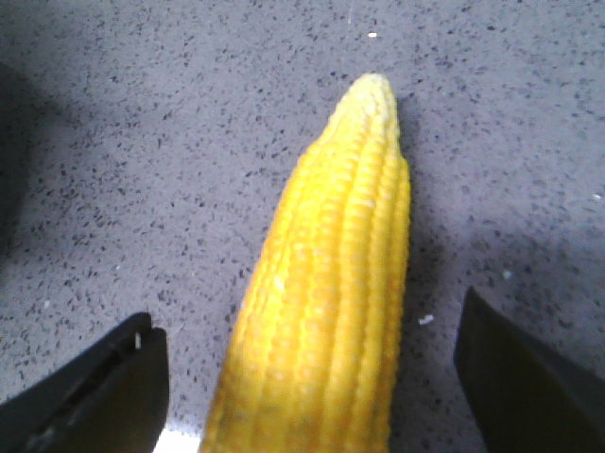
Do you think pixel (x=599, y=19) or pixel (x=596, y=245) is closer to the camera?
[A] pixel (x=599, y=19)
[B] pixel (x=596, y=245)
B
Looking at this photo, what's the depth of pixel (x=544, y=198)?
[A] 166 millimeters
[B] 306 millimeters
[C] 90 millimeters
A
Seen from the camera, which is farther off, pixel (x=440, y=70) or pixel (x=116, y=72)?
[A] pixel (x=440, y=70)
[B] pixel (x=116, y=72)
B
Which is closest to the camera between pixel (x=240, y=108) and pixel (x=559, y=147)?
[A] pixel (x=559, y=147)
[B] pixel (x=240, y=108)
A
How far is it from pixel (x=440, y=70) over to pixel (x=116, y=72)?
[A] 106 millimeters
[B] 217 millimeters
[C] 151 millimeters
C
